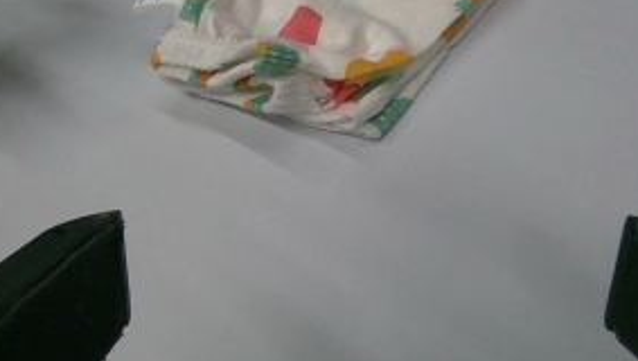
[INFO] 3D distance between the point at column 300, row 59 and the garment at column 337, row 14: 4.9 cm
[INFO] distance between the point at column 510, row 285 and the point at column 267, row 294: 7.7 cm
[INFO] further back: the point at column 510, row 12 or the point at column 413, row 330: The point at column 510, row 12
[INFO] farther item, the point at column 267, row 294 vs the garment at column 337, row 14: The garment at column 337, row 14
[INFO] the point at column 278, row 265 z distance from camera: 17.1 cm
